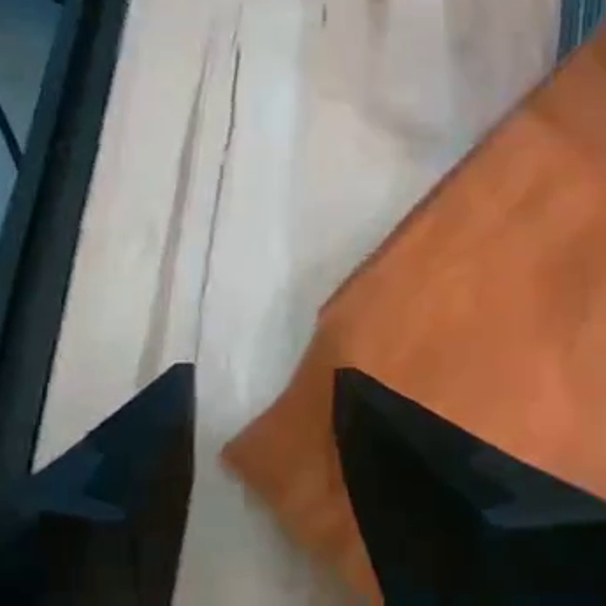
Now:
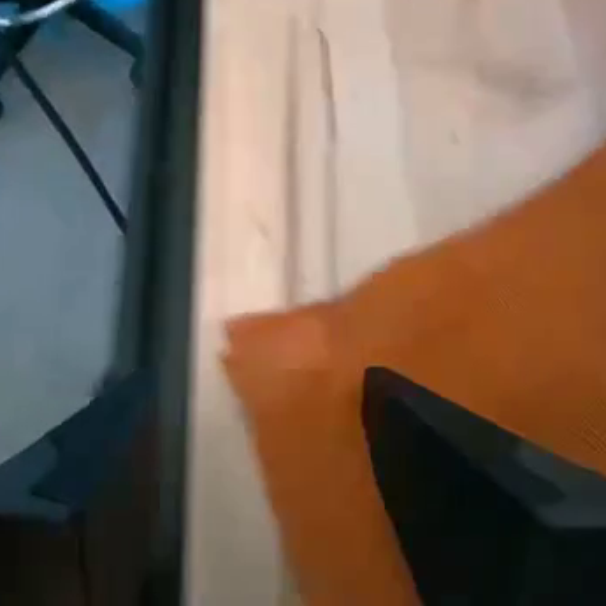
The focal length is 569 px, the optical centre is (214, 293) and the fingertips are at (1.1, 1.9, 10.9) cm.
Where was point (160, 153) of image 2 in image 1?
[61, 132]
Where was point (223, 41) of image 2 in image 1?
[141, 32]
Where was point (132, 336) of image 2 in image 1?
[0, 316]
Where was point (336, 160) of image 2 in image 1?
[227, 173]
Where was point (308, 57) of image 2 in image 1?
[221, 65]
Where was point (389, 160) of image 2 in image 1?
[276, 183]
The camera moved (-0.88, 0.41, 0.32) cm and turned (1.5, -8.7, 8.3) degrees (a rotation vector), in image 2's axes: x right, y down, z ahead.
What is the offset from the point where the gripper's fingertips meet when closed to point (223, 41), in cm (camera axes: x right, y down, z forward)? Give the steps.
In image 1: (141, 32)
Lens distortion: small
Without the rotation = (141, 32) rotated by (-1.5, 8.7, -8.3) degrees = (193, 60)
Disparity in x = 193 − 223 = -30 px
Pixels from centre = 193 − 214 = -21 px
Depth = (focal length × move right − pixels from centre × move ahead) / disparity = (569 × (-0.88) − (-21) × 0.32) / (-30) = (-500.72 − (-6.72)) / (-30) = -494 / (-30) = 16.5 cm
Right of the camera = (x − centre x) × depth / focal length = (223 − 214) × 16.5 / 569 = 0.3 cm
Down from the camera = (y − centre y) × depth / focal length = (41 − 293) × 16.5 / 569 = -7.3 cm
From the fingertips = (right, down, depth) − fingertips = (0.3, -7.3, 16.5) − (1.1, 1.9, 10.9) = (-0.8, -9.2, 5.6) cm
Between the fingers? no
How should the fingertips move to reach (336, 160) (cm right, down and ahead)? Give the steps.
In image 1: (227, 173)
Lens distortion: small
Without the rotation = (227, 173) rotated by (-1.5, 8.7, -8.3) degrees = (297, 180)
Disparity in x = 297 − 336 = -39 px
Pixels from centre = 297 − 214 = 83 px
Depth = (focal length × move right − pixels from centre × move ahead) / disparity = (569 × (-0.88) − 83 × 0.32) / (-39) = (-500.72 − 26.56) / (-39) = -527.28 / (-39) = 13.5 cm
Right of the camera = (x − centre x) × depth / focal length = (336 − 214) × 13.5 / 569 = 2.9 cm
Down from the camera = (y − centre y) × depth / focal length = (160 − 293) × 13.5 / 569 = -3.2 cm
From the fingertips = (right, down, depth) − fingertips = (2.9, -3.2, 13.5) − (1.1, 1.9, 10.9) = (1.8, -5.1, 2.6) cm
Between the fingers? no
